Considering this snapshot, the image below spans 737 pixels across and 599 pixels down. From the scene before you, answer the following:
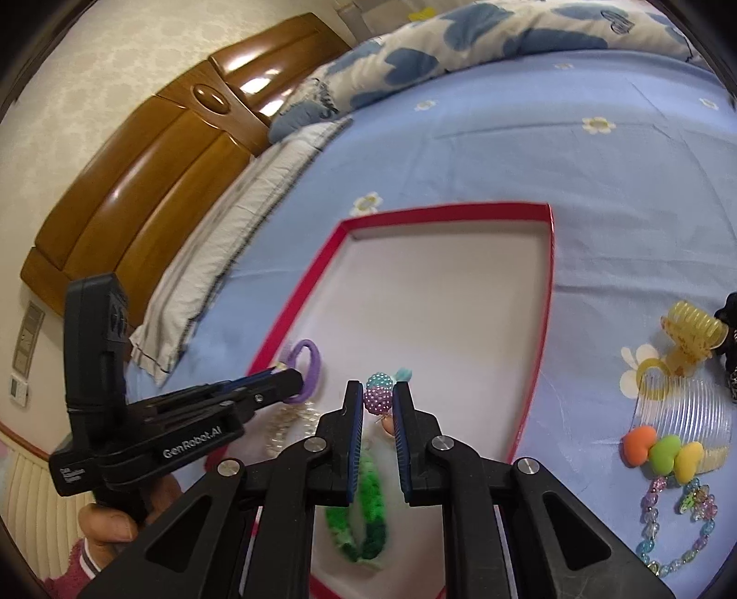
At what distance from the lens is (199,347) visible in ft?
1.278

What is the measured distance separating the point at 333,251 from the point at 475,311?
0.169m

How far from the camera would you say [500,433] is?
134mm

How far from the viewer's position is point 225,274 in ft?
1.563

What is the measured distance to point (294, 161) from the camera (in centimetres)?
57.0

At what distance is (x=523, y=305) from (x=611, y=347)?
6.6 cm

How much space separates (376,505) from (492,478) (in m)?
0.102

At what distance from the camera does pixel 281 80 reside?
0.853 meters

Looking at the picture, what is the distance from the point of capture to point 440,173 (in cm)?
29.6

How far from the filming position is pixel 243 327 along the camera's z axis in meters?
0.342

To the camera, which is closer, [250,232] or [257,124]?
[250,232]

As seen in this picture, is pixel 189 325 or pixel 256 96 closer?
pixel 189 325

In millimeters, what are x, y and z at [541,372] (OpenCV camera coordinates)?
(95, 32, 141)

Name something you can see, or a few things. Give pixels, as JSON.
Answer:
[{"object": "fuzzy green hair tie", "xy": [369, 516]}, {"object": "clear bead bracelet", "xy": [677, 530]}]

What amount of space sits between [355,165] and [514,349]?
0.407 meters

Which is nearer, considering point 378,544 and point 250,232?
point 378,544

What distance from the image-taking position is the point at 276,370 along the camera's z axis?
19.5cm

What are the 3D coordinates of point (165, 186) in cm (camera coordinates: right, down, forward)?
(-66.8, -41.5, 65.1)
